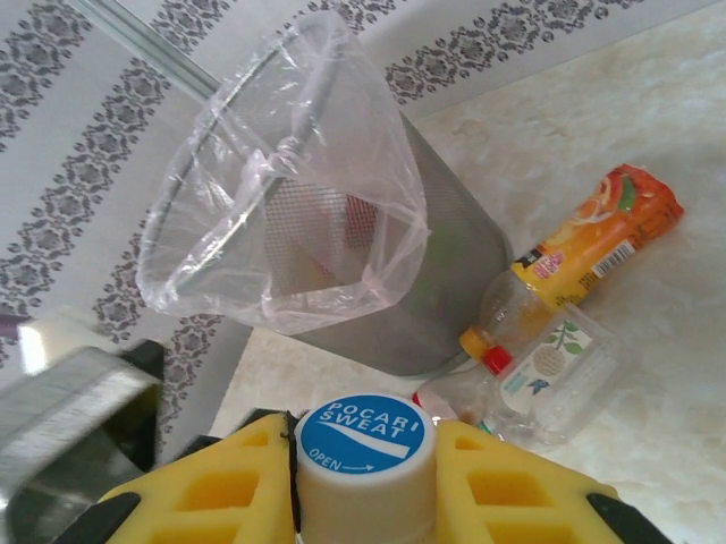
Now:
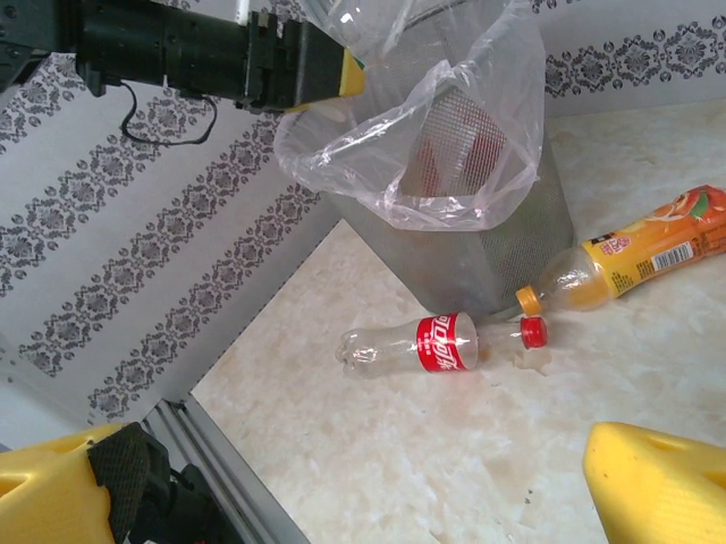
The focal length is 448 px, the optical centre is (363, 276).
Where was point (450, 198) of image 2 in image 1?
[337, 289]
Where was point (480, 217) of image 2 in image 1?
[378, 297]
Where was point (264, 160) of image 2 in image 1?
hidden
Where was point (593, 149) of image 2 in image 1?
[500, 132]
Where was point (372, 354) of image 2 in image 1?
hidden
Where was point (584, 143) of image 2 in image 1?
[490, 128]
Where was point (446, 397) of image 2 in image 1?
hidden
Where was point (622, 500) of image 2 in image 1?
on the gripper
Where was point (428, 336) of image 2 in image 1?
hidden
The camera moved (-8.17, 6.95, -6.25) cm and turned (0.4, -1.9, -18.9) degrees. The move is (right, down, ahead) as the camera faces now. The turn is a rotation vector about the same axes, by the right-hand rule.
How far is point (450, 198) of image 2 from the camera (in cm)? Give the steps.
Match in image 1: (337, 289)
Lens distortion: small
Without the rotation = (337, 289) rotated by (-0.4, 1.9, 18.9) degrees = (348, 285)
Parallax in x = 348 − 450 = -102 px
Pixels from centre = 348 − 363 = -15 px
Depth = (focal length × move right − pixels from centre × move ahead) / parallax = (448 × (-8.17) − (-15) × (-6.25)) / (-102) = (-3660.16 − 93.75) / (-102) = -3753.91 / (-102) = 36.8 cm
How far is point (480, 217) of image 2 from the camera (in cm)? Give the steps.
Match in image 1: (378, 297)
Lens distortion: small
Without the rotation = (378, 297) rotated by (-0.4, 1.9, 18.9) degrees = (384, 306)
Parallax in x = 384 − 480 = -96 px
Pixels from centre = 384 − 363 = 21 px
Depth = (focal length × move right − pixels from centre × move ahead) / parallax = (448 × (-8.17) − 21 × (-6.25)) / (-96) = (-3660.16 − (-131.25)) / (-96) = -3528.91 / (-96) = 36.8 cm
